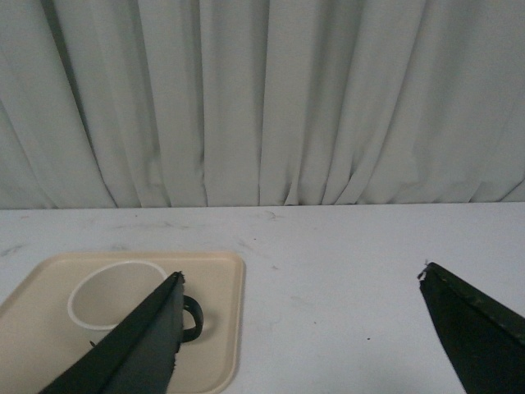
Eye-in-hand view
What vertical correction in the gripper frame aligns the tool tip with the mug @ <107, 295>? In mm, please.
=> down 205
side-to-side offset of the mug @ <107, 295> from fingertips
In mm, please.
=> left 184
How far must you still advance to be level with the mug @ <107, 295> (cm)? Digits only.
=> 18.6
